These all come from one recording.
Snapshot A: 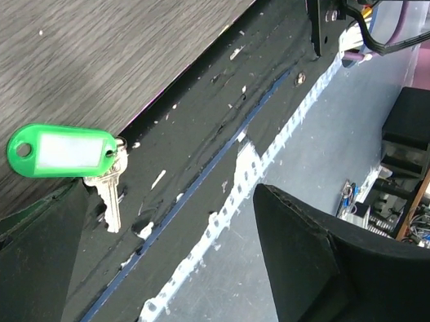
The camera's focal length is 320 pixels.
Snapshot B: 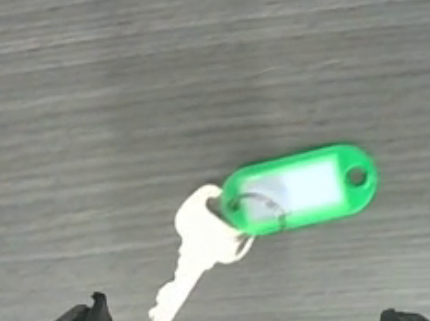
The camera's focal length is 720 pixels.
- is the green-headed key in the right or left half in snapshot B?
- right
